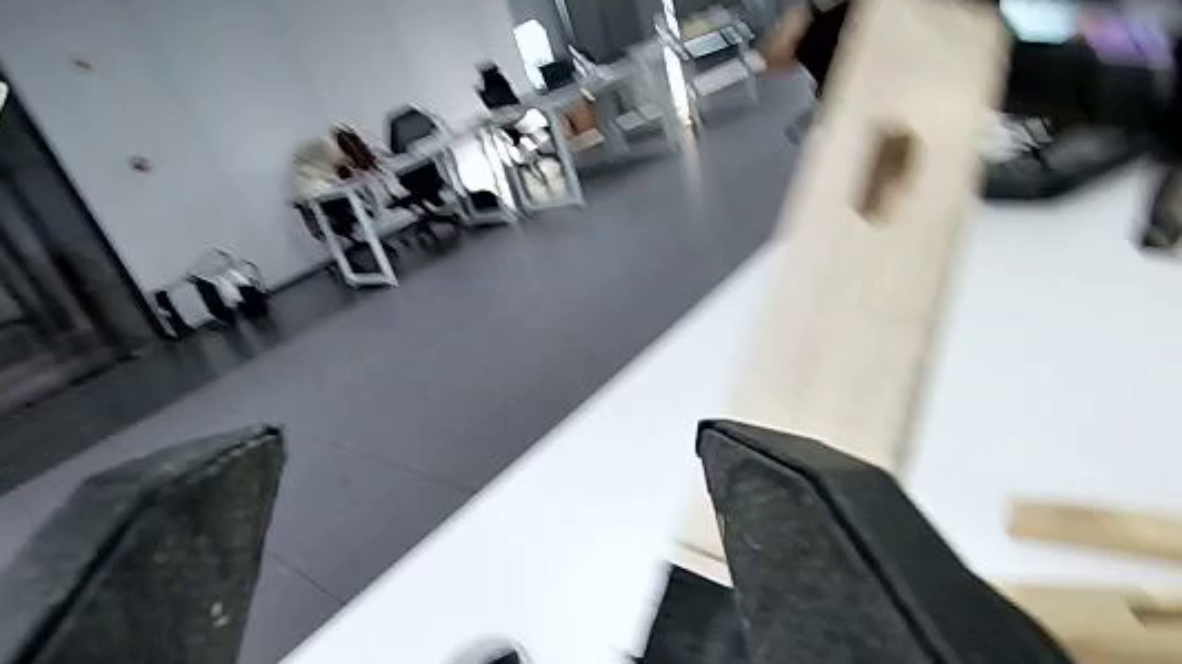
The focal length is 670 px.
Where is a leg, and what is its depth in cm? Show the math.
Location: (876, 245)
Edges: (804, 150), (977, 200)
Size in pixels = sqrt((977 - 804)**2 + (200 - 150)**2) = 180 px
Actual size ~ 4.0 cm
Depth = focal length * actual size / size in pixels = 670 * 4.0 / 180 = 14.9 cm
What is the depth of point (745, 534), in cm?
8.2
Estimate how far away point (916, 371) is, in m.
0.14
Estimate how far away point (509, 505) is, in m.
0.52
